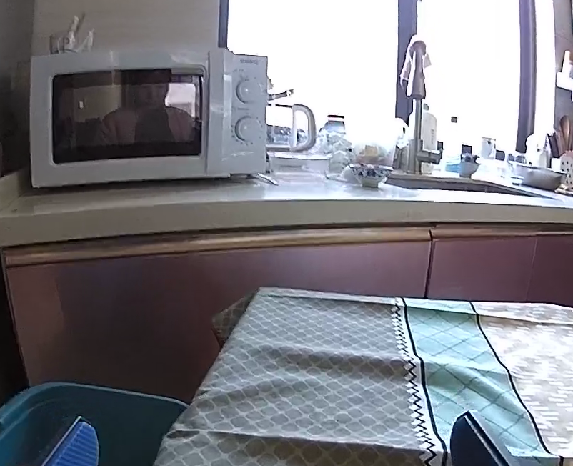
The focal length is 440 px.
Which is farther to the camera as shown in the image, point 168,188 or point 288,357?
point 168,188

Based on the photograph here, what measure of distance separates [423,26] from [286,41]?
0.573 meters

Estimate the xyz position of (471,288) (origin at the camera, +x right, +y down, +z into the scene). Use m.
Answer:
(0.390, 0.107, 0.863)

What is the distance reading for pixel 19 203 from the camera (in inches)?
24.78

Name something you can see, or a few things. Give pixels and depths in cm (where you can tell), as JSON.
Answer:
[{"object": "bin", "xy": [33, 425], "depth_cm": 34.4}, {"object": "microwave", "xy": [147, 126], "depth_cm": 75.9}, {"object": "sink", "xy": [469, 184]}, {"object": "counter", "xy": [197, 208], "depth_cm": 62.7}]

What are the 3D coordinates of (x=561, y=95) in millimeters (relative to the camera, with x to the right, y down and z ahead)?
(1216, -655, 1625)

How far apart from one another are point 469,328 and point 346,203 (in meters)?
0.330

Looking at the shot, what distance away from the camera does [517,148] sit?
179.4cm

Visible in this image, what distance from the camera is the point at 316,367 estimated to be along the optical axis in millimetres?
352

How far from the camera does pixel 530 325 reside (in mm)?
440

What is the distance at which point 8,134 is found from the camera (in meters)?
0.748

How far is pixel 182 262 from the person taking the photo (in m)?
0.631

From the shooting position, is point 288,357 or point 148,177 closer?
point 288,357

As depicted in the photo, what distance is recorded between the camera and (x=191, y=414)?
0.280 meters

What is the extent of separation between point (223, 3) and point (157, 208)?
82.5 cm

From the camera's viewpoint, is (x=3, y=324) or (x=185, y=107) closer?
(x=3, y=324)

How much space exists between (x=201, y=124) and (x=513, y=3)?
1.715 m

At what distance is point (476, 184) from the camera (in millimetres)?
1362
